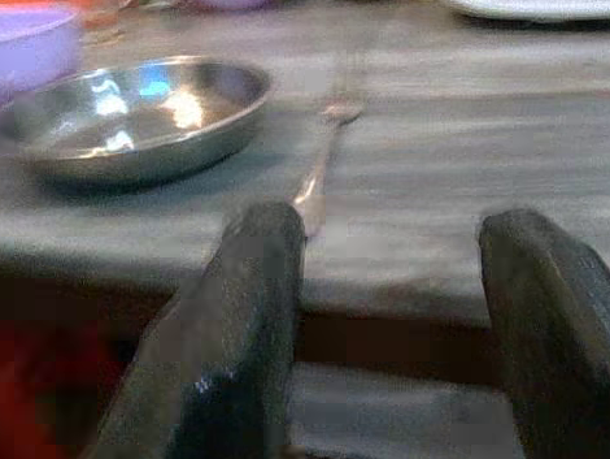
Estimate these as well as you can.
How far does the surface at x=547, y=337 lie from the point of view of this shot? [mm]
The surface at x=547, y=337 appears at a camera distance of 69 mm.

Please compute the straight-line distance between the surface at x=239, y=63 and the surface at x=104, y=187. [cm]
The actual distance between the surface at x=239, y=63 and the surface at x=104, y=187 is close to 11.9 cm.

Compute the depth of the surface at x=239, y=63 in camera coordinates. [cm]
The surface at x=239, y=63 lies at roughly 33.6 cm from the camera.

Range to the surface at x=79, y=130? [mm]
In this image, the depth of the surface at x=79, y=130 is roughly 327 mm.

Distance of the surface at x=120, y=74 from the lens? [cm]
The surface at x=120, y=74 sits 34.5 cm from the camera.

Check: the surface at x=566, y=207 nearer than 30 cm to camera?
Yes.

